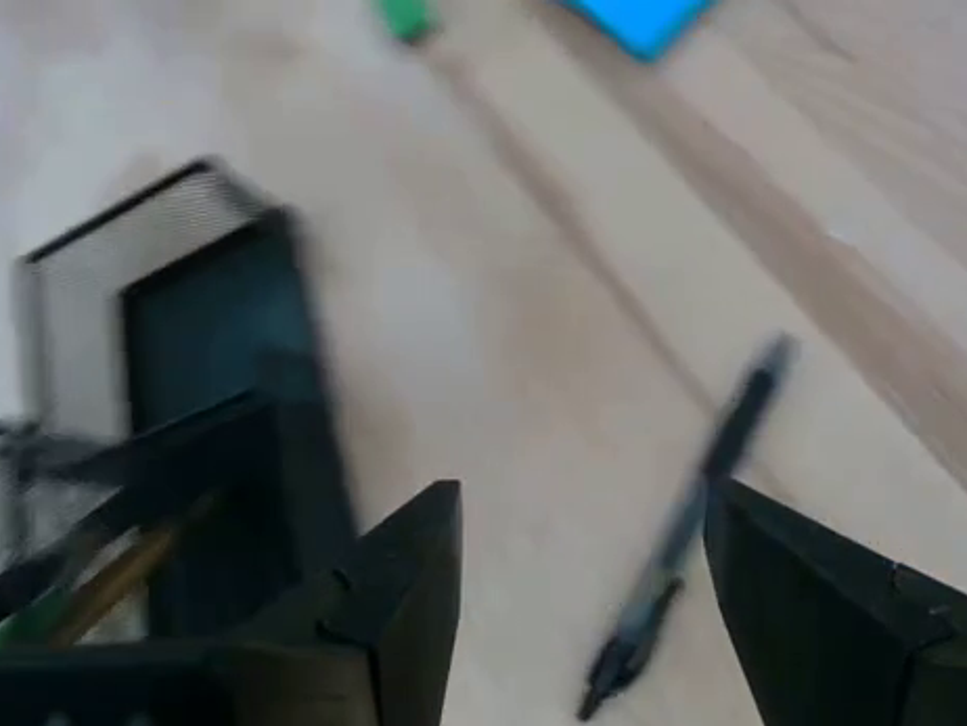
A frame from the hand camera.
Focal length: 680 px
**Question:** On which side, left or right, of the fingers is the pen at (687, 532)?
**Answer:** My answer: right.

**Question:** wrist view, how much up or down to line the jaws with the pen at (687, 532)?
**Answer:** 2.6 inches down.

**Question:** Looking down the gripper's axis, how far ahead of the tips is the pen at (687, 532)?
**Answer:** 3.7 inches ahead.

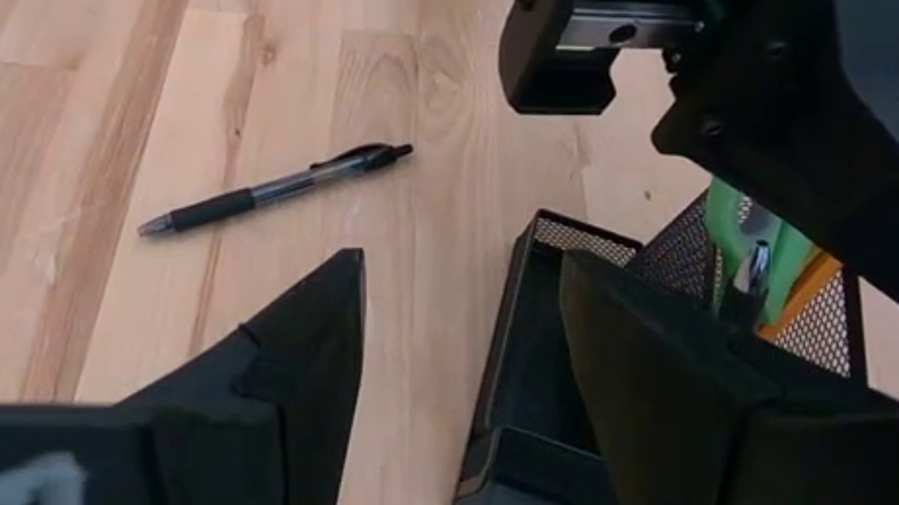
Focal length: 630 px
**Question:** On which side, left or right, of the fingers is the dark pen?
**Answer:** My answer: left.

**Question:** wrist view, how much up or down to line the jaws with the orange pencil?
**Answer:** 2.8 inches down.

**Question:** Looking down the gripper's axis, how far ahead of the tips is the orange pencil?
**Answer:** 4.0 inches ahead.

